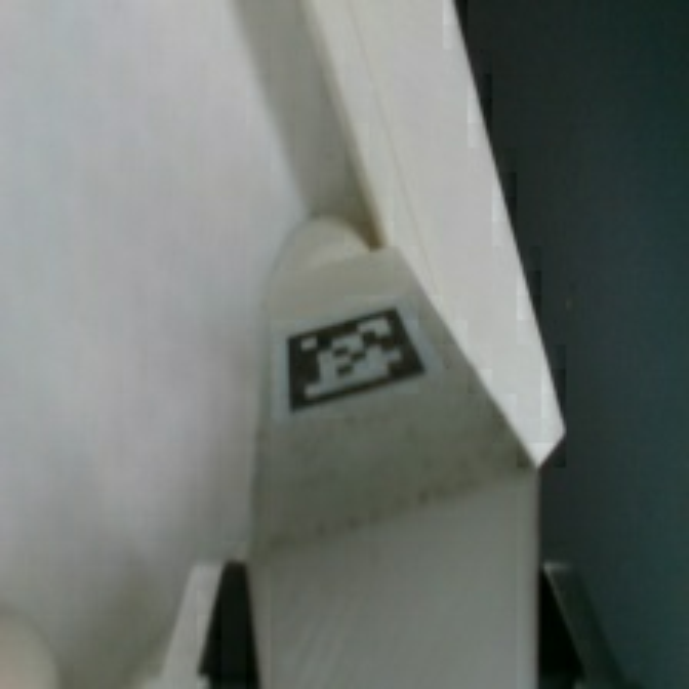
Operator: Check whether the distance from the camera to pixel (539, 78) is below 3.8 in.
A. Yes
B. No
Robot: B. No
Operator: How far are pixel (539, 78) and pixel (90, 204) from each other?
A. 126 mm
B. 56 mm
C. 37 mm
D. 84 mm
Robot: A. 126 mm
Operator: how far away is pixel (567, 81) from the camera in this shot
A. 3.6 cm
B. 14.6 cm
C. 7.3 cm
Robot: B. 14.6 cm
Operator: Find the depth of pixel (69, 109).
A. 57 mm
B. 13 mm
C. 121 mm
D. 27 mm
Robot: C. 121 mm
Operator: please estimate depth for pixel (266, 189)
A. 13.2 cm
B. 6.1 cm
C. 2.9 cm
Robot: A. 13.2 cm
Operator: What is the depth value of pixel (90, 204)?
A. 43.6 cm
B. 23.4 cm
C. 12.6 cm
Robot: C. 12.6 cm
